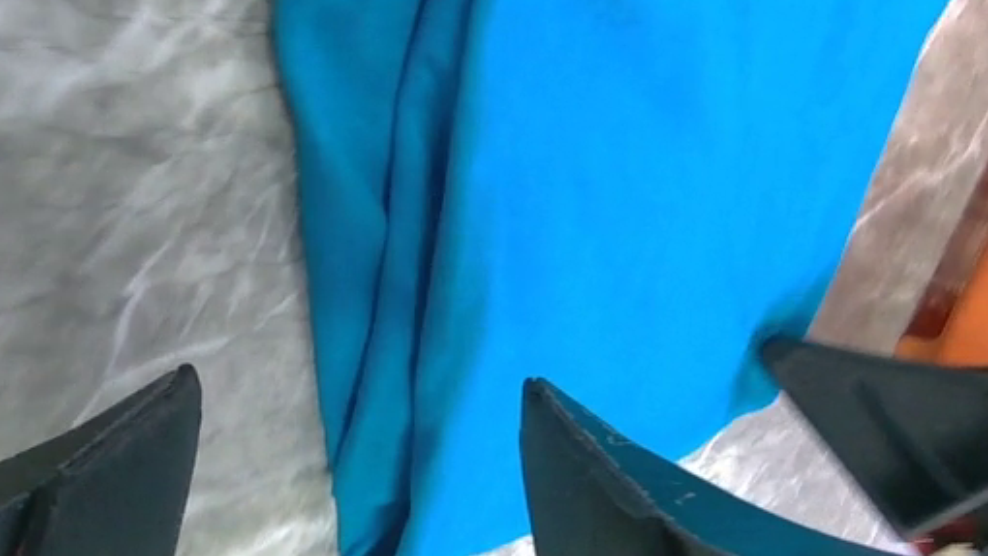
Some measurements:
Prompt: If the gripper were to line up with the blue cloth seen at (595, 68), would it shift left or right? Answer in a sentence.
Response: Compared with the jaws, the blue cloth seen at (595, 68) is off to the right.

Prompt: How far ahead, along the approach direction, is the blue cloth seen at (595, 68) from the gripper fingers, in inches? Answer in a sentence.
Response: The blue cloth seen at (595, 68) lies ahead of the gripper tips, along the gripper axis, by 3.2 inches.

